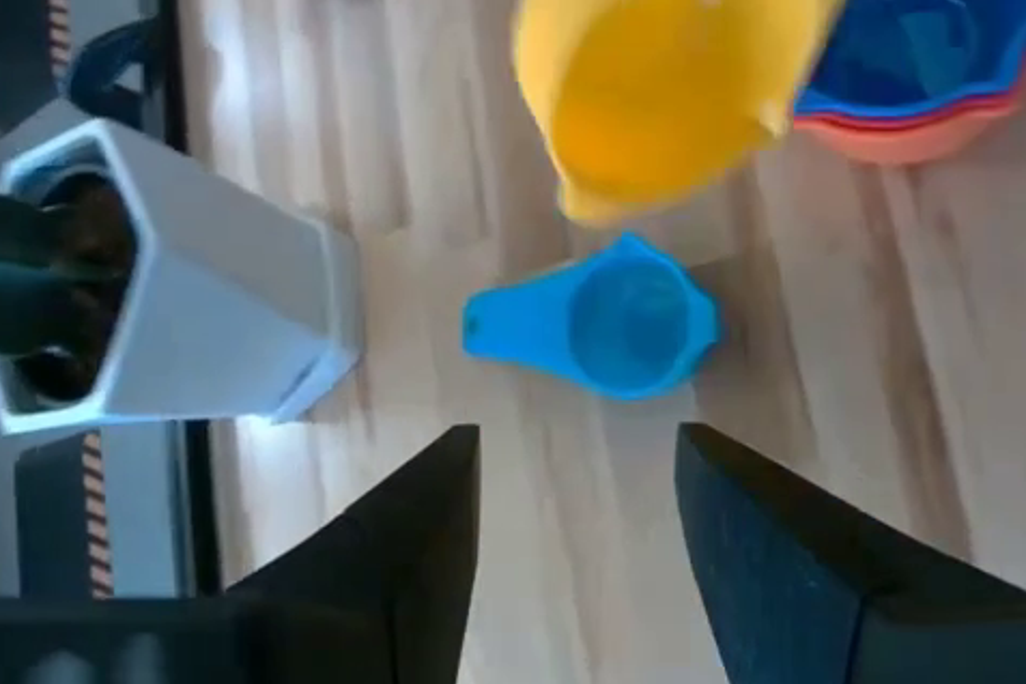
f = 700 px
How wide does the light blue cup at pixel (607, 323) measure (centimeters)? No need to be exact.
6 centimeters
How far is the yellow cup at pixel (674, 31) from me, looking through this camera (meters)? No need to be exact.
0.16 meters
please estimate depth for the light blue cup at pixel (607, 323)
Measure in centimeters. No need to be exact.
30 centimeters
